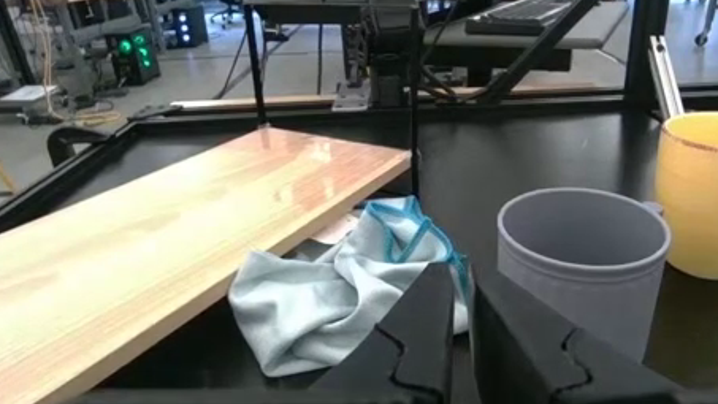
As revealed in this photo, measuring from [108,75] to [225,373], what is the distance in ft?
18.817

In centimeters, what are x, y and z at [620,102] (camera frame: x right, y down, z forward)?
(38.8, -14.9, 72.3)

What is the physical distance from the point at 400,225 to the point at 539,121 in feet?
1.354

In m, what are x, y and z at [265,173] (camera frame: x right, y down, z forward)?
(-0.085, -0.027, 0.488)

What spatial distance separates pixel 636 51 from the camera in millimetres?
695

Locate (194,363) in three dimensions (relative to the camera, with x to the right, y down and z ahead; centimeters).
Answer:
(-10.0, 9.9, 32.5)

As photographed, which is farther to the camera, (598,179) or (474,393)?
(598,179)

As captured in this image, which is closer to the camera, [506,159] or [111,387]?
[111,387]

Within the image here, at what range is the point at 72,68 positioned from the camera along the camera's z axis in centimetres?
512.8

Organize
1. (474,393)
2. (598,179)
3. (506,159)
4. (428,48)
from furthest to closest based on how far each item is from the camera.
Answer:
(428,48), (506,159), (598,179), (474,393)

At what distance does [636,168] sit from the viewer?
0.528 metres

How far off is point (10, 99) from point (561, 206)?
5570 millimetres

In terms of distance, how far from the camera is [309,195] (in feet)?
1.431

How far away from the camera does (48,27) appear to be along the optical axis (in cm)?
491.4

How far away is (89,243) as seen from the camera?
39.0 centimetres

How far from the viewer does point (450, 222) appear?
0.456 meters

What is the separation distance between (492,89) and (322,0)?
1.824 ft

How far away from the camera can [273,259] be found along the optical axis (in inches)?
13.72

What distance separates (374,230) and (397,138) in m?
0.309

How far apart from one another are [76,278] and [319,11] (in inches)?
36.25

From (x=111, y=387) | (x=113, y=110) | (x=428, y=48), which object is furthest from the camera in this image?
(x=113, y=110)

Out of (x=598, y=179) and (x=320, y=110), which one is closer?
(x=598, y=179)

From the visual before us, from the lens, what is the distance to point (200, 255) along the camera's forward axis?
14.18 inches
